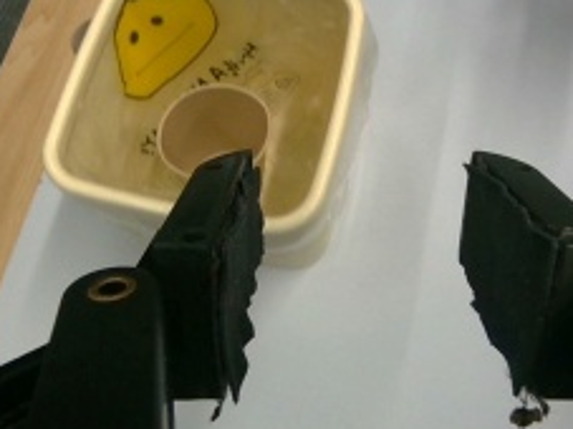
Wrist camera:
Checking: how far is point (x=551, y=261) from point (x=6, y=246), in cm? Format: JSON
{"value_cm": 48.8}

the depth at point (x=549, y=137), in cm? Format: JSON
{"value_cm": 42.0}

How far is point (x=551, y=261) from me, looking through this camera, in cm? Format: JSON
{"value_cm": 7.4}

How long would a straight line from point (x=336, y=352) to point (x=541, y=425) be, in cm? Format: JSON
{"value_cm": 14.4}

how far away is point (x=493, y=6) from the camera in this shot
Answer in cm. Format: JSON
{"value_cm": 45.7}

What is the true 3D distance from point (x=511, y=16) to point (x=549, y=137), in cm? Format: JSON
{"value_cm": 11.5}

